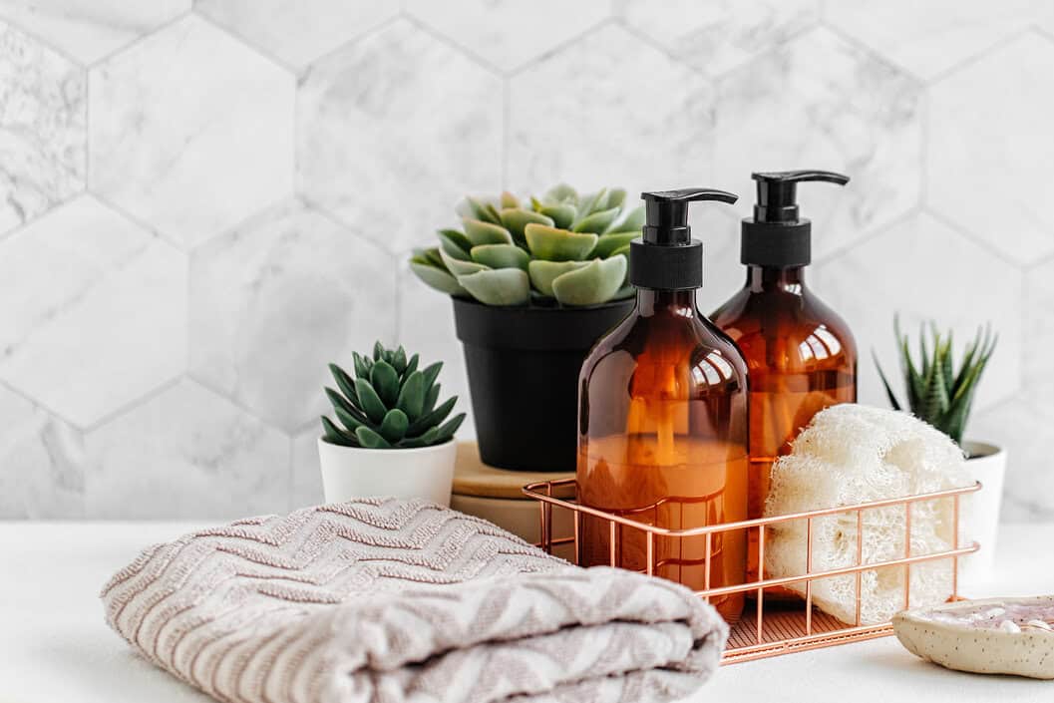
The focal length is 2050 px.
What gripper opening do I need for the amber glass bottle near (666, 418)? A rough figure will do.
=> 7 centimeters.
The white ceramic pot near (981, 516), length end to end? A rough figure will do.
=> 8 centimeters.
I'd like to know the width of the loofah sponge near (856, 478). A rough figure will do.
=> 10 centimeters.
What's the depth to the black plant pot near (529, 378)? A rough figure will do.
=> 99 centimeters.
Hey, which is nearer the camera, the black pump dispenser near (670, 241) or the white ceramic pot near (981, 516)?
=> The black pump dispenser.
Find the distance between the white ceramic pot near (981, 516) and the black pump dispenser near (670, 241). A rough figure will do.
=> 25 centimeters.
